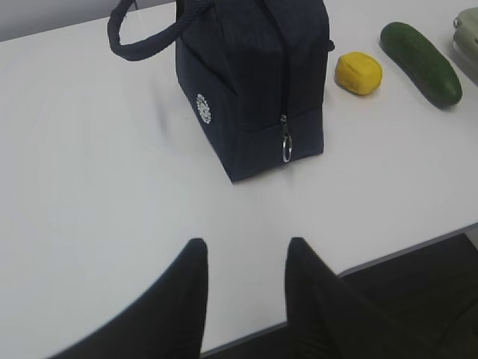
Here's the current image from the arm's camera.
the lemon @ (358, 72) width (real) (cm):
6.9
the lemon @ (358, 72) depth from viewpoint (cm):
51.1
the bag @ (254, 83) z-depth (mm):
352
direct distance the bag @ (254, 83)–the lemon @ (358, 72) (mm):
224
